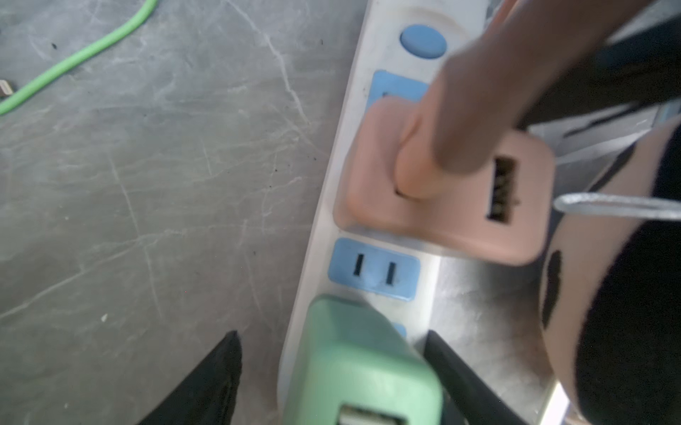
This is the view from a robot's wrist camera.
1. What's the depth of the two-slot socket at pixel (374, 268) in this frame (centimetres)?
The two-slot socket at pixel (374, 268) is at a depth of 8.9 cm.
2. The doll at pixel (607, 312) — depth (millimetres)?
The camera sees the doll at pixel (607, 312) at a depth of 77 mm.
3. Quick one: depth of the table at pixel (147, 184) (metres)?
The distance between the lens and the table at pixel (147, 184) is 0.115 m.
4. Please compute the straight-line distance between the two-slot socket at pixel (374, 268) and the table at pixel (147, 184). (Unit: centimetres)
A straight line from the two-slot socket at pixel (374, 268) to the table at pixel (147, 184) would be 11.2 cm long.
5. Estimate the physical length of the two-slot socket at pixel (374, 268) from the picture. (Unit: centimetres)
In the real world, the longest dimension of the two-slot socket at pixel (374, 268) is about 3.3 cm.
